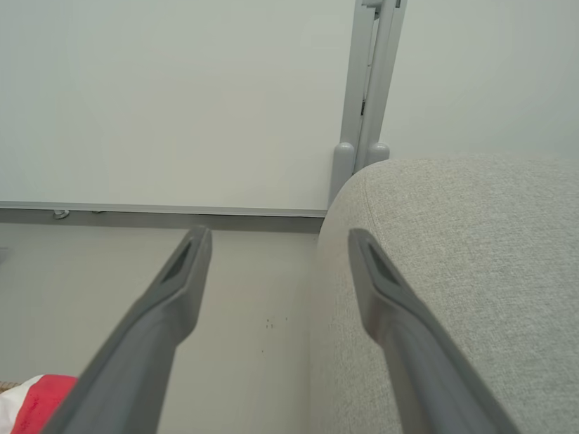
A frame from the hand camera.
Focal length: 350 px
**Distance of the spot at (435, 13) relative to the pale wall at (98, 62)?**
around 57.6 centimetres

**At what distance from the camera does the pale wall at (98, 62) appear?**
around 58.1 centimetres

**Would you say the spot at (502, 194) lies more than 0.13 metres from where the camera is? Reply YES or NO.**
YES

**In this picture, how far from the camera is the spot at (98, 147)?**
around 67.7 centimetres

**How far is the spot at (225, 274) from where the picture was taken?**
around 70.5 centimetres

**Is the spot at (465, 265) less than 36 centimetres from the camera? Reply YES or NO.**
YES

